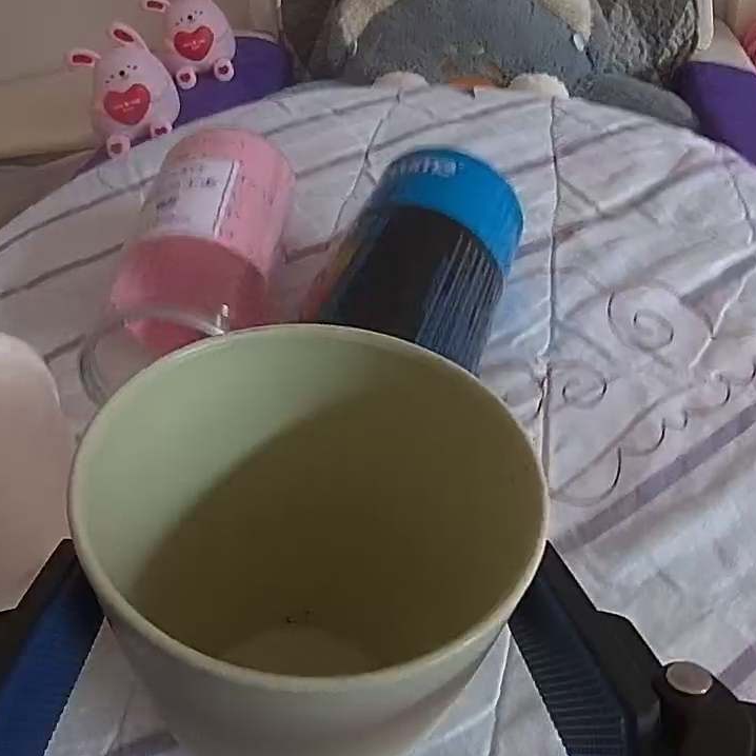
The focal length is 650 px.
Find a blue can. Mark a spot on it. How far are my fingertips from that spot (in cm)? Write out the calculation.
Where the fingertips would meet: at (307, 562), depth ≈ 12.9 cm
Blue can: at (421, 267), depth ≈ 20.1 cm
Forward = object depth - fingertip depth = 20.1 - 12.9 = 7.2 cm
Right of the fingertips ≈ 3.7 cm
Down from the fingertips ≈ -7.3 cm
Distance = sqrt(forward^2 + right^2 + down^2) = sqrt(7.2^2 + 3.7^2 + (-7.3)^2) = 10.9 cm
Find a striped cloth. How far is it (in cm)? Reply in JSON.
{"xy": [737, 415], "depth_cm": 20.2}
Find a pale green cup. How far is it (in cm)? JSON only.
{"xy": [311, 515], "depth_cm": 14.3}
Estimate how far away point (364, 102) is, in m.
0.409
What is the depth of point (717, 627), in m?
0.155
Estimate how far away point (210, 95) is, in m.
0.811
